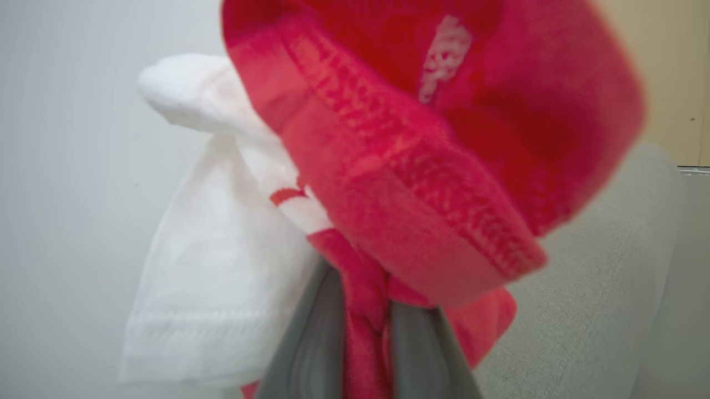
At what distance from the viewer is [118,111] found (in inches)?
17.61

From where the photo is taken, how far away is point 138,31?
1.444ft

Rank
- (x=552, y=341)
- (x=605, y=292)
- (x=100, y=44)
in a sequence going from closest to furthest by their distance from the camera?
(x=552, y=341)
(x=605, y=292)
(x=100, y=44)

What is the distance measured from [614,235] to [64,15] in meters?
0.914

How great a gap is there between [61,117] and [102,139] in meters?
0.060

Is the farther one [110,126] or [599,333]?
[110,126]

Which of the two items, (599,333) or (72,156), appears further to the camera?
(72,156)

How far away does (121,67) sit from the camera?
0.437m

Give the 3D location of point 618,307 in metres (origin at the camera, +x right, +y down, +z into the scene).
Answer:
(0.341, 0.144, 0.339)

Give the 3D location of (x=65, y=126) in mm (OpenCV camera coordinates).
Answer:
(-462, -111, 412)

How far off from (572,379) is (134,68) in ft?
2.431

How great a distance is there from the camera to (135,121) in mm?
463

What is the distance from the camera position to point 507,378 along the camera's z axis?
0.245m

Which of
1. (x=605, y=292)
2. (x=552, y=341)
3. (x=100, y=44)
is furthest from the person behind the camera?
(x=100, y=44)

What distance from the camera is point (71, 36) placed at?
0.393 metres

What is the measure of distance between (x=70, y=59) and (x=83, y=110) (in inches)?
3.03

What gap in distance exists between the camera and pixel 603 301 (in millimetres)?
341

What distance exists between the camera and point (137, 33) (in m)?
0.439

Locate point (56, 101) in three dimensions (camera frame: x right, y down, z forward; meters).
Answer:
(-0.466, -0.148, 0.400)

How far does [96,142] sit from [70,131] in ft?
0.119

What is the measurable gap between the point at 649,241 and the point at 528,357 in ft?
1.145

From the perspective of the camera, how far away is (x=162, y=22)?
45.5 cm
